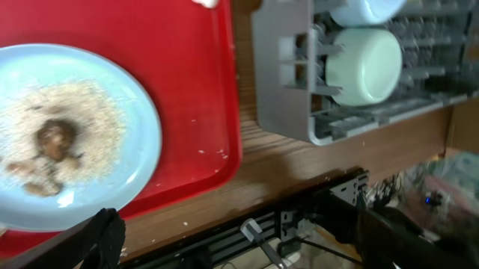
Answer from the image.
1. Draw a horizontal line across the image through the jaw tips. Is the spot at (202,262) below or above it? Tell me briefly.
In the image, the spot at (202,262) is below the jaw tips.
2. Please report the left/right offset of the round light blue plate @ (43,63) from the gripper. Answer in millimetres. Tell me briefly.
Something like 182 millimeters to the left.
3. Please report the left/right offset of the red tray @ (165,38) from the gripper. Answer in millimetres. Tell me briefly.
Something like 84 millimeters to the left.
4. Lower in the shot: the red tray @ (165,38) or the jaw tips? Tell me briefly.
The jaw tips are lower in the shot.
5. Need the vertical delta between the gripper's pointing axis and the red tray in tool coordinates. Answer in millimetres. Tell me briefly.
Target offset 50 millimeters up.
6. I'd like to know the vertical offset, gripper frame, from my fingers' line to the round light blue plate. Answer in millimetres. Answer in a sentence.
Offset is 33 millimeters up.
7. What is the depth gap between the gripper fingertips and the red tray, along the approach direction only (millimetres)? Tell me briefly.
Approx. 225 millimeters.
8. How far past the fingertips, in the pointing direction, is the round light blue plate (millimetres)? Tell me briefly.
About 159 millimeters, forward only.
